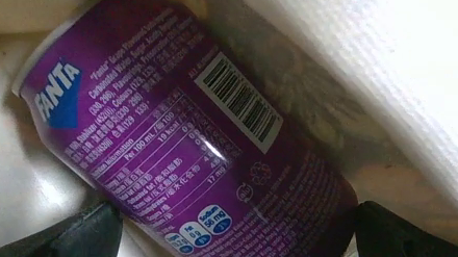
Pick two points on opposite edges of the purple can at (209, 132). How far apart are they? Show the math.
Physical size ≈ 5.5 cm
Endpoints: (127, 215), (255, 87)
Size in pixels = sqrt((255 - 127)^2 + (215 - 87)^2) = 181 px
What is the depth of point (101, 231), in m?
0.13
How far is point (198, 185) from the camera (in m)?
0.12
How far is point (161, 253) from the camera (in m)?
0.18
